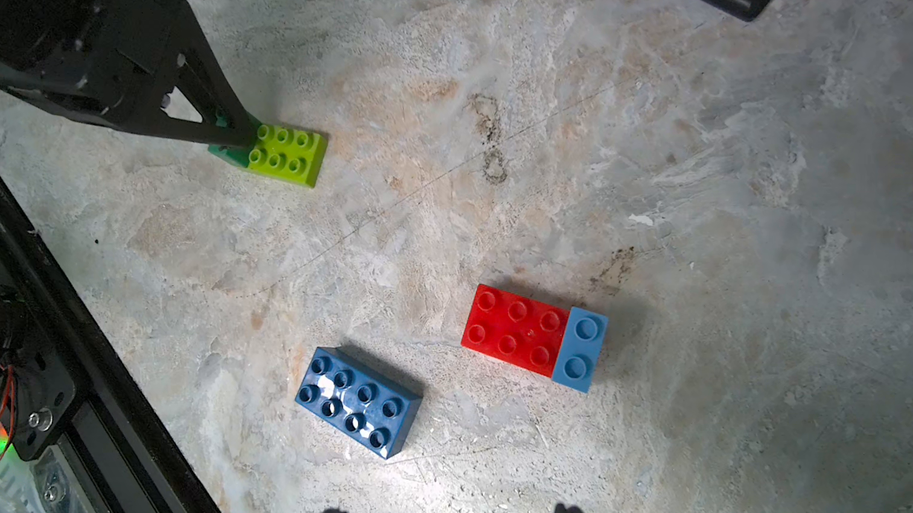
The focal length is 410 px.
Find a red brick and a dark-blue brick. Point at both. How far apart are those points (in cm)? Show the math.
Red brick: pixel (514, 328), depth ≈ 19.7 cm
Dark-blue brick: pixel (356, 403), depth ≈ 21.4 cm
Offset in the image plane ≈ 8.8 cm
Depth offset = 21.4 - 19.7 = 1.7 cm
Distance = √(offset in the image plane² + depth offset²) = √(8.8² + 1.7²) = 9.0 cm
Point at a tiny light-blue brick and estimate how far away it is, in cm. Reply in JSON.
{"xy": [580, 348], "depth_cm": 17.0}
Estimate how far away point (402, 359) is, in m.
0.23
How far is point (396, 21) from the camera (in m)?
0.25
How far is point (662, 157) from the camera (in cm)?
20.4
